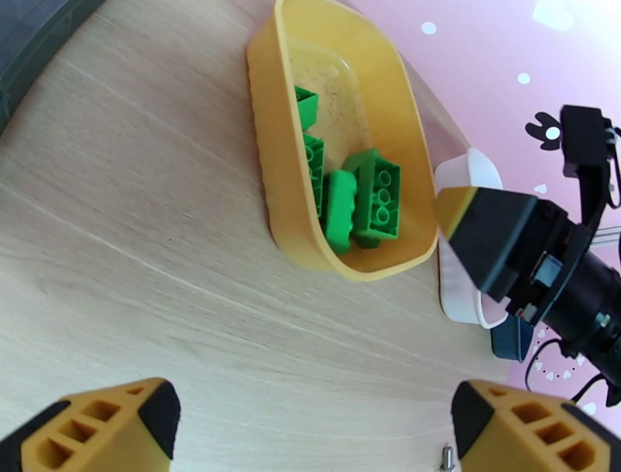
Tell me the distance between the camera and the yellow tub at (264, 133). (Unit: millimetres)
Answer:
Somewhere near 230 mm.
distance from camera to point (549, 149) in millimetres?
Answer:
Close to 485 mm.
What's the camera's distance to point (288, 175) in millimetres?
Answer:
About 207 mm.
